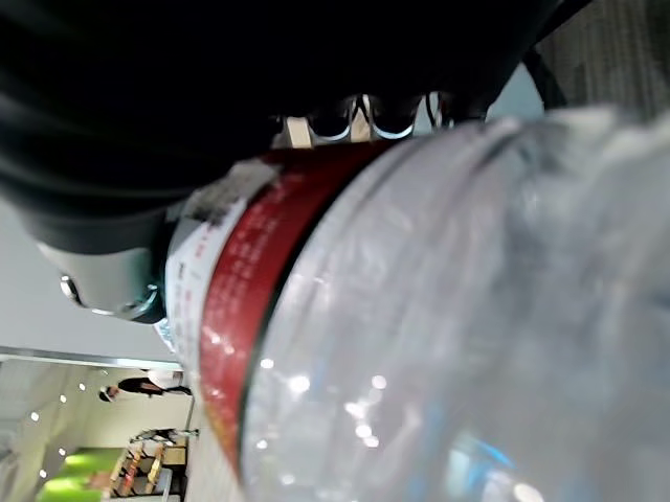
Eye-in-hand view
the surface at [488, 127] camera depth:
7 cm
depth to the surface at [415, 178]:
6 cm
range to the surface at [146, 297]:
9 cm
distant one of the surface at [177, 225], the surface at [462, 270]:
the surface at [177, 225]
the surface at [98, 282] range from camera:
8 cm
the surface at [331, 169] depth (from camera):
6 cm
the surface at [177, 225] distance from the surface at [98, 282]:
3 cm
